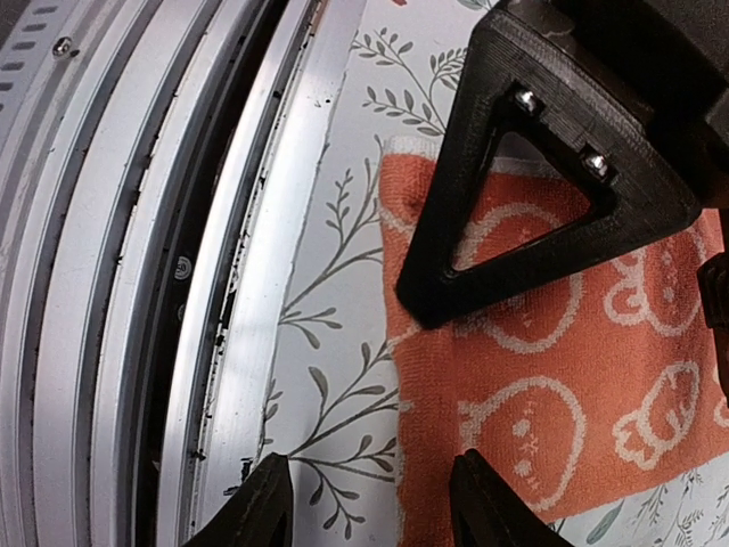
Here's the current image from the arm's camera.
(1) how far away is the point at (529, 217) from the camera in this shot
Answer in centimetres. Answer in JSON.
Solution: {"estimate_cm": 12.5}
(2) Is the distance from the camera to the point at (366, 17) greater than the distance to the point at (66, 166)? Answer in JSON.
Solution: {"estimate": true}
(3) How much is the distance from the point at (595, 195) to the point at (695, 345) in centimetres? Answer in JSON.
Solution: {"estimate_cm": 10.6}
